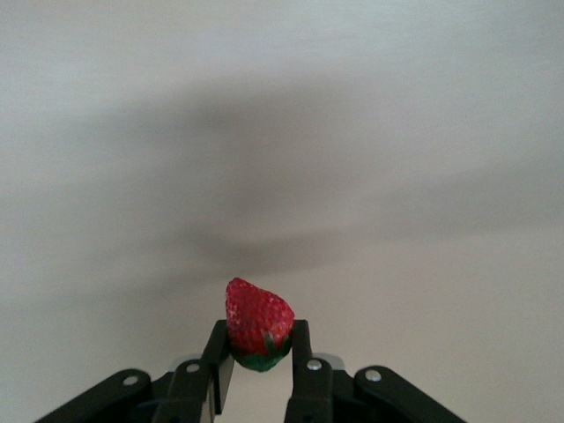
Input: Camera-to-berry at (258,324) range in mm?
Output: 133
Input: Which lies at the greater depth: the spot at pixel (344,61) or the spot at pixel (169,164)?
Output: spot at pixel (169,164)
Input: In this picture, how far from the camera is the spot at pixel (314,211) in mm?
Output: 239
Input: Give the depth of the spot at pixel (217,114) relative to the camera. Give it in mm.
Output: 214
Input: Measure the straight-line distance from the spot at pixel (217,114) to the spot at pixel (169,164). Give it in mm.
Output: 49
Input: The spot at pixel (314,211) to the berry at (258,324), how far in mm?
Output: 118
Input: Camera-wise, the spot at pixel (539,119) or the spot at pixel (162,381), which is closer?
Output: spot at pixel (162,381)
